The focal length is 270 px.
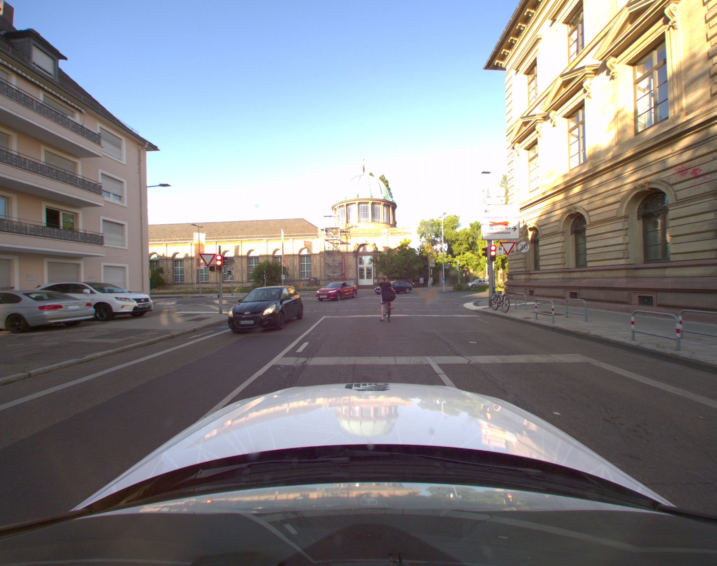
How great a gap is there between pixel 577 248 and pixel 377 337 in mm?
11861

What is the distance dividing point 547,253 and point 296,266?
136 ft

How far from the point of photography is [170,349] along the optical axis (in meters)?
6.76

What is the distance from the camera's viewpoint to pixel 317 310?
15.0m

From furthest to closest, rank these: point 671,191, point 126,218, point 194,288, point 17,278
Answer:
point 194,288
point 126,218
point 17,278
point 671,191

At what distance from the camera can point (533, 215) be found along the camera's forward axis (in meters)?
15.2

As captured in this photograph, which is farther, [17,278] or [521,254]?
[521,254]

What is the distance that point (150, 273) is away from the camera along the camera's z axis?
19201 millimetres

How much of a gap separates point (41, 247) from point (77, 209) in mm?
3691

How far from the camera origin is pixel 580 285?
11860 mm

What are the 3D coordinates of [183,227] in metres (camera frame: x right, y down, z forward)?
(-37.67, -11.08, 56.15)

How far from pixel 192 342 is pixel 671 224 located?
14960 mm

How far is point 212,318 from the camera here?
489 inches

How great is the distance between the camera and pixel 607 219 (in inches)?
418

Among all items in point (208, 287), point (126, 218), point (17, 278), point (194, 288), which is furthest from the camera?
point (208, 287)

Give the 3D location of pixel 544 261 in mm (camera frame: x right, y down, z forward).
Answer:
(9718, -1085, 14382)

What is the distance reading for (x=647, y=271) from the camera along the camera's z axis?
9515 millimetres

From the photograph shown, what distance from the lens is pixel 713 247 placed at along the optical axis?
7452mm

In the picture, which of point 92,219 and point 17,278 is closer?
point 17,278

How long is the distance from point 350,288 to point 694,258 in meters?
19.4

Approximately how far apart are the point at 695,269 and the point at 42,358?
17.1m

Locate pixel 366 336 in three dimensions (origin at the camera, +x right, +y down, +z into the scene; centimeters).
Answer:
(9, 153, 754)

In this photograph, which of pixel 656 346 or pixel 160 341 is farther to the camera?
pixel 160 341
